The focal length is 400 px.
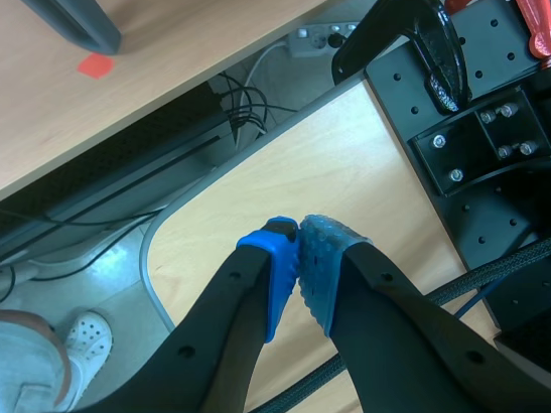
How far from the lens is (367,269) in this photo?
0.300 ft

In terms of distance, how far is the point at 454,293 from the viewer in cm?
29.7

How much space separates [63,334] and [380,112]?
1.000 meters

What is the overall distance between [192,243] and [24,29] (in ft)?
0.723

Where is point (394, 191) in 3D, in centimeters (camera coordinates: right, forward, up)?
(9.8, 33.0, 1.2)

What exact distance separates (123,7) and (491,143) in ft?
1.021

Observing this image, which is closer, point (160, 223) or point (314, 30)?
point (160, 223)

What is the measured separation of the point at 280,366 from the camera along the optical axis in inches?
12.79

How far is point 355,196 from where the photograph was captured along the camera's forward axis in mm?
327

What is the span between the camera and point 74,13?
9.86 inches

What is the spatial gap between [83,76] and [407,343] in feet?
1.097

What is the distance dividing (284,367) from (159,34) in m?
0.293

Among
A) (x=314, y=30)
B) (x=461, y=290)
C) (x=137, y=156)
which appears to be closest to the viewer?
(x=461, y=290)

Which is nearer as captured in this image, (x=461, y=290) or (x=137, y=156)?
(x=461, y=290)

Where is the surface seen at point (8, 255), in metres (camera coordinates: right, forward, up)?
(-0.387, 0.556, -0.071)

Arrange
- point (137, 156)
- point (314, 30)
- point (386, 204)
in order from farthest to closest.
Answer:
point (314, 30)
point (137, 156)
point (386, 204)

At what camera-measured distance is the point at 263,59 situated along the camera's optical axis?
0.968 metres

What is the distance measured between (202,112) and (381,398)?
0.454 metres

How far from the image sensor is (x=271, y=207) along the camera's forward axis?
321 millimetres

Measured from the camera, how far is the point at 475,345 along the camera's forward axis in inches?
2.65

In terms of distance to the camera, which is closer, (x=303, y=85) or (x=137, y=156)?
(x=137, y=156)

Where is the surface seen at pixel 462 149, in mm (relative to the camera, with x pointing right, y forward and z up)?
(146, 314, 44)

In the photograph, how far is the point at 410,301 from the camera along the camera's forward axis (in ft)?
0.258
